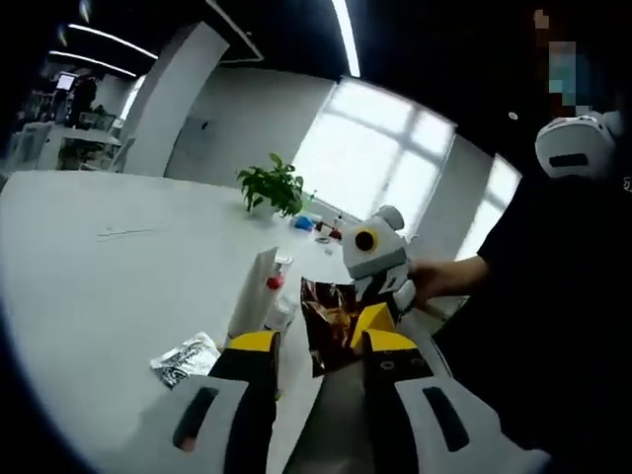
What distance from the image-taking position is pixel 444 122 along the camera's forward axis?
2129mm

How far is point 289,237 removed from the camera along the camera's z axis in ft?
3.496

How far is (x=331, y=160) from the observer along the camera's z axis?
2515 millimetres

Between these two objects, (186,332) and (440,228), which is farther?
(440,228)

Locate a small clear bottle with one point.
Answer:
(281, 311)

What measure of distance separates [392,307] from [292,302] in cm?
16.3

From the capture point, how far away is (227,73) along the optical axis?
2.556 m

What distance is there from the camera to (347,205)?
2.539 m

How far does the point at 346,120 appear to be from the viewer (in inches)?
95.06

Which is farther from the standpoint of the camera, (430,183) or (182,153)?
(182,153)

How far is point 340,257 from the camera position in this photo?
1.169m

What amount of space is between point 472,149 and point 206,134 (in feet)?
12.856

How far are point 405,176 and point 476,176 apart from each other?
1.023m

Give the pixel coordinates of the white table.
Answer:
[89, 258]

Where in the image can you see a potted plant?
(273,186)

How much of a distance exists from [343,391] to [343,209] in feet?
7.732

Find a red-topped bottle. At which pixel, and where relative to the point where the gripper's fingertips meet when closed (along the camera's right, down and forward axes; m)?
(276, 279), offset (-0.064, 0.015, 0.185)

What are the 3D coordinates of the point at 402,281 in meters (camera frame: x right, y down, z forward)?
(0.081, 0.045, 0.194)

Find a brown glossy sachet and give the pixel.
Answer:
(331, 321)

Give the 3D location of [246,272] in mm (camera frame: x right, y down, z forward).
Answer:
(-204, 96, 545)

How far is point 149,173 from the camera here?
7.013 feet

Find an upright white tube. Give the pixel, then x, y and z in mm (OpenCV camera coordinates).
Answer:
[254,292], at (-85, 72, 254)

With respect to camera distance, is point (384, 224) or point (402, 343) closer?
point (402, 343)
